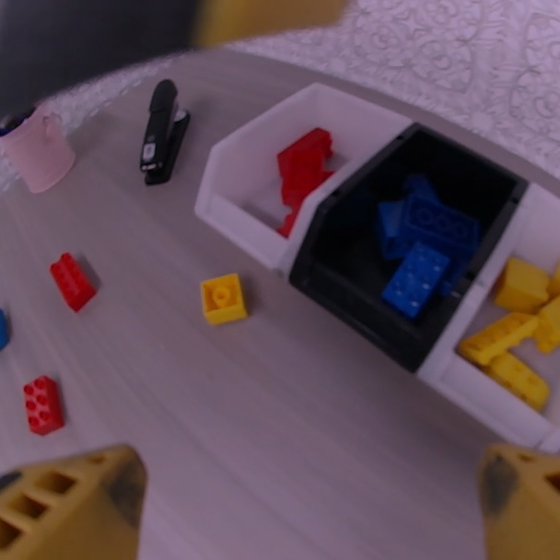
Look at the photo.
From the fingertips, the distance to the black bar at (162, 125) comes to forty-four centimetres.
